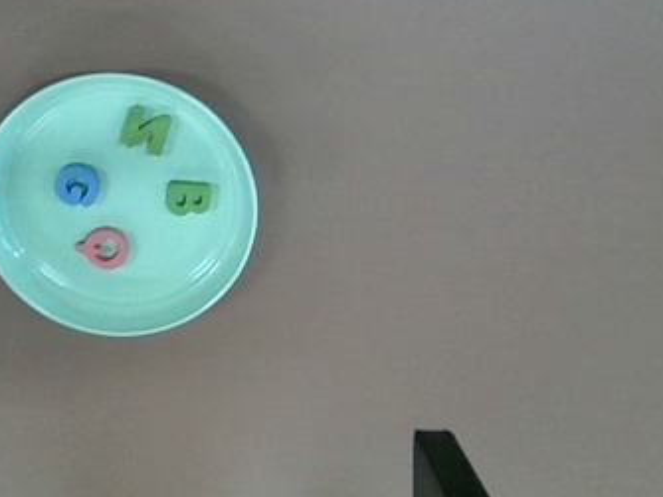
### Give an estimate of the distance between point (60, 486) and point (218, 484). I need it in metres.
0.134 m

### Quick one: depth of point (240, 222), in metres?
0.550 m

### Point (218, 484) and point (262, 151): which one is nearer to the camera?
point (262, 151)

